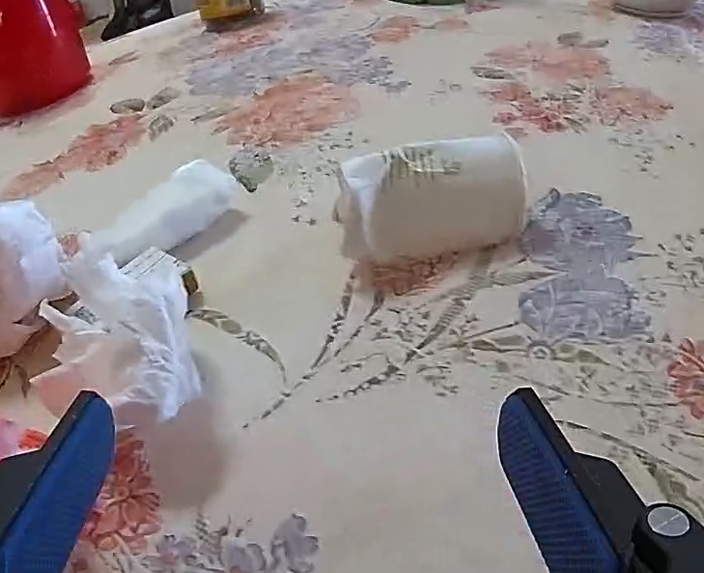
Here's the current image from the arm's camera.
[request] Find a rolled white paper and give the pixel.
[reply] (438, 195)
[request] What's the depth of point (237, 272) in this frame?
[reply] 0.287 m
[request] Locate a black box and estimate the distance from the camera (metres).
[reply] I can't find the black box in this picture.
